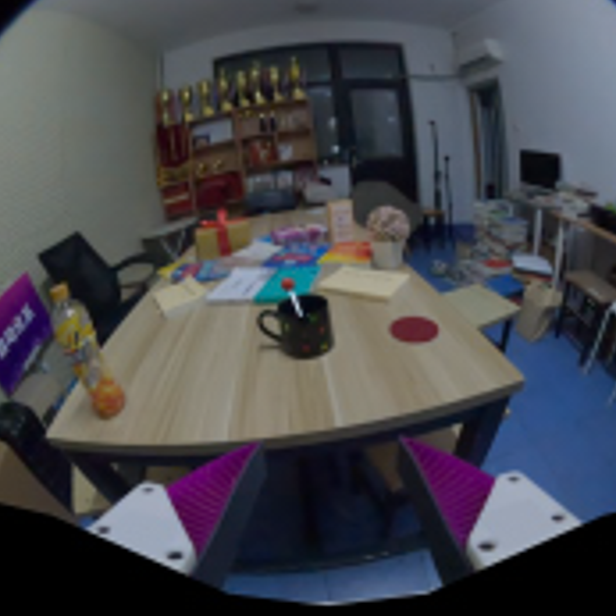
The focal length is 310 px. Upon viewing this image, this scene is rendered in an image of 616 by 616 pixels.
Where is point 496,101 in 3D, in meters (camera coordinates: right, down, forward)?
(2.129, -2.467, 2.489)

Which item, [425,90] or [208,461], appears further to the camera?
[425,90]

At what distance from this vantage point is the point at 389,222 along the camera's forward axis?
0.783 meters

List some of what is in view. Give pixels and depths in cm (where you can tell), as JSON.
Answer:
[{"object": "dark mug", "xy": [300, 325], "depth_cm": 49.8}, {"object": "purple box", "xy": [8, 318]}, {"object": "small orange-topped bottle", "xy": [105, 389], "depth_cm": 41.0}, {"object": "red round coaster", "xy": [418, 332], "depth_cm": 54.1}, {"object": "wooden table", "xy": [233, 389], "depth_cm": 46.6}]

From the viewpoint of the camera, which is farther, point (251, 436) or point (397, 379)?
point (397, 379)

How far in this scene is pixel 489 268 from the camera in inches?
77.28

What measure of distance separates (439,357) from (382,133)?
11.822ft

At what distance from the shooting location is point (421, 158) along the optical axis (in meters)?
3.379

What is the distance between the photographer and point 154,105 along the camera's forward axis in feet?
8.730

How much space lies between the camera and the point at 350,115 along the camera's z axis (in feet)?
10.327

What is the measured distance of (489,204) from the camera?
211.3 centimetres

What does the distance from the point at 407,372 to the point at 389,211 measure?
490mm

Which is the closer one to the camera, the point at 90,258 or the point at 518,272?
the point at 90,258

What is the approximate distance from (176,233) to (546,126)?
142.23 inches

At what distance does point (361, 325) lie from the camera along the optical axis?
0.592 meters

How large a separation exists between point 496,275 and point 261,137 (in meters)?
2.684

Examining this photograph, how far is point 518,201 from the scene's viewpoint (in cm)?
215.0

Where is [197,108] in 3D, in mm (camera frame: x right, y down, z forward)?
(-1260, -2223, 2773)
